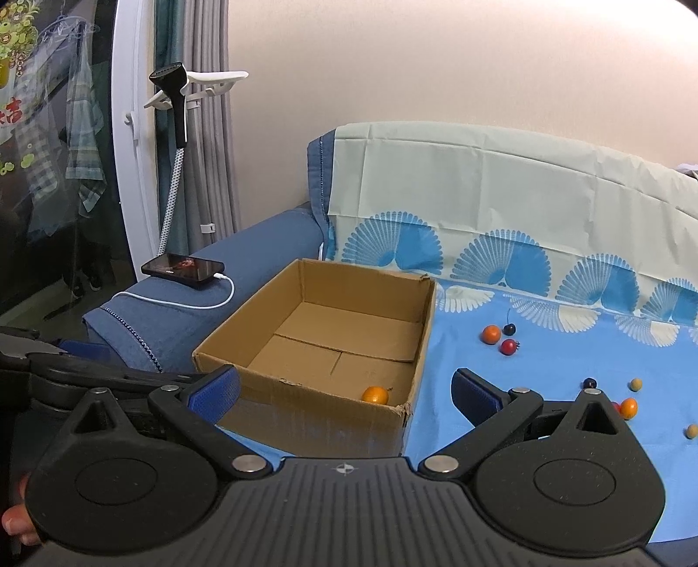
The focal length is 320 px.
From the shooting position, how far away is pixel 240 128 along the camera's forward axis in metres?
1.084

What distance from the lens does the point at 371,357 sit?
55.1 centimetres

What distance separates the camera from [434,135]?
2.448 ft

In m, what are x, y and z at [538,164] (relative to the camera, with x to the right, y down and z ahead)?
(0.479, -0.321, 0.670)

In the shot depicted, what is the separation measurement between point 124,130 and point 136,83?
0.186 meters

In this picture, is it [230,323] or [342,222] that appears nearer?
[230,323]

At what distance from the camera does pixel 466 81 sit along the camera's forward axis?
2.503 feet

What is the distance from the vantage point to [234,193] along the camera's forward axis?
1.188 meters

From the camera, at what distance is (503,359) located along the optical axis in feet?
1.854

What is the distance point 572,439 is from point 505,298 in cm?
77.2

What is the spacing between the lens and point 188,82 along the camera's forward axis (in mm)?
677

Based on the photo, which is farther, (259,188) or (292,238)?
(259,188)

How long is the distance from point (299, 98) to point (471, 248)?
74.3 centimetres

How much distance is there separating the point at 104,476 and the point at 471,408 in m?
0.115

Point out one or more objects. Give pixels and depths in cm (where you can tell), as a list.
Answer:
- phone (183, 270): 51.6 cm
- dark berry (590, 383)
- orange fruit (492, 334): 60.3 cm
- blue cloth (545, 357): 55.8 cm
- open cardboard box (306, 418): 36.0 cm

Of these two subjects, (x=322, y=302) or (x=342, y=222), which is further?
(x=342, y=222)

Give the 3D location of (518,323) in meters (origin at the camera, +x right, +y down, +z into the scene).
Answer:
(0.385, 0.071, 0.660)

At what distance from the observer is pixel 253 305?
0.523 meters
